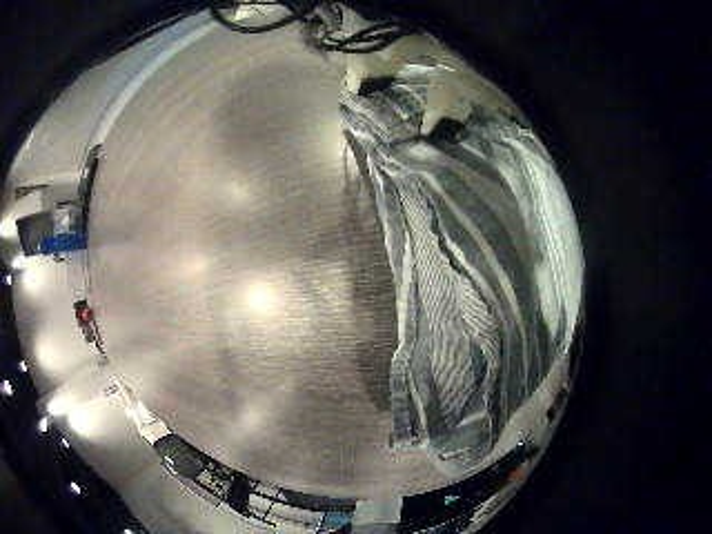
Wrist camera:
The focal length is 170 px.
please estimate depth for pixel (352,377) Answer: Approximately 8.6 cm.
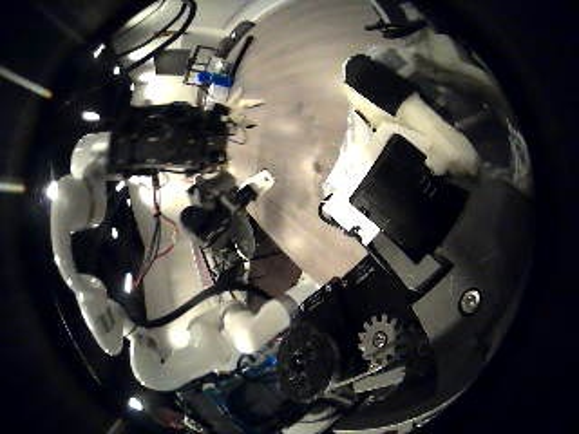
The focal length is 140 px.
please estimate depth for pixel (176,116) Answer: Approximately 10.5 cm.
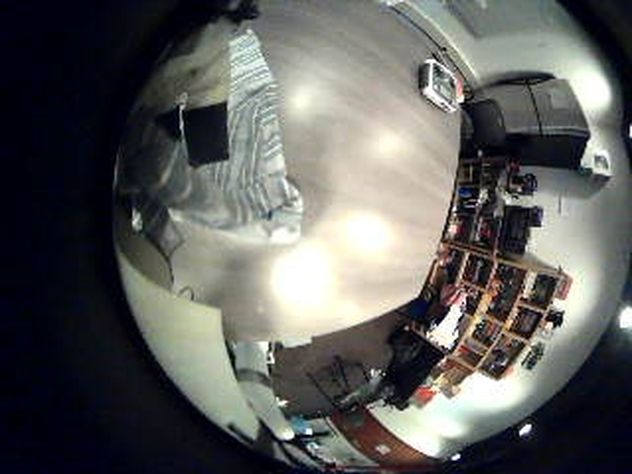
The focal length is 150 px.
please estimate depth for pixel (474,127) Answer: Approximately 111.8 cm.
